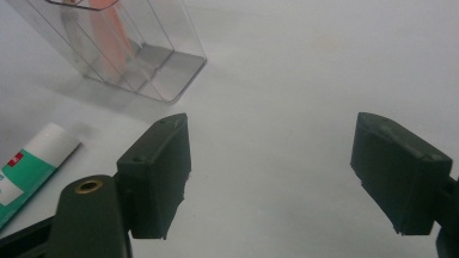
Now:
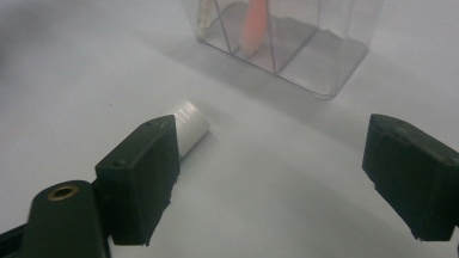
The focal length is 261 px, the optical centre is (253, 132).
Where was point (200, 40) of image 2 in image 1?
[84, 75]
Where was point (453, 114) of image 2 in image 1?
[256, 98]
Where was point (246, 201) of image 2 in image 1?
hidden
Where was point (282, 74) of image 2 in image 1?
[141, 91]
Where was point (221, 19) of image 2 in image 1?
[82, 57]
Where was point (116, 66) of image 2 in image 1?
[14, 107]
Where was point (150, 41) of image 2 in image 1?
[44, 82]
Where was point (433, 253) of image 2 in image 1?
[224, 196]
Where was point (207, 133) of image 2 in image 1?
[79, 146]
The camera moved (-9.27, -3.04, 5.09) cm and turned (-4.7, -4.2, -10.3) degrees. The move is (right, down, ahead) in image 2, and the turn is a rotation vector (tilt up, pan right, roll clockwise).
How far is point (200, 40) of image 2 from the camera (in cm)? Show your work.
Match in image 1: (84, 75)
Lens distortion: small
Corrected for the turn = (84, 75) rotated by (4.7, 4.2, 10.3) degrees = (120, 28)
Parallax in x = 120 − 200 = -80 px
Pixels from centre = 120 − 253 = -133 px
Depth = (focal length × move right − pixels from centre × move ahead) / parallax = (261 × (-9.27) − (-133) × 5.09) / (-80) = (-2419.47 − (-676.97)) / (-80) = -1742.5 / (-80) = 21.8 cm
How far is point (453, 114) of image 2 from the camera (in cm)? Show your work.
Match in image 1: (256, 98)
Lens distortion: small
Corrected for the turn = (256, 98) rotated by (4.7, 4.2, 10.3) degrees = (283, 79)
Parallax in x = 283 − 453 = -170 px
Pixels from centre = 283 − 253 = 30 px
Depth = (focal length × move right − pixels from centre × move ahead) / parallax = (261 × (-9.27) − 30 × 5.09) / (-170) = (-2419.47 − 152.7) / (-170) = -2572.17 / (-170) = 15.1 cm
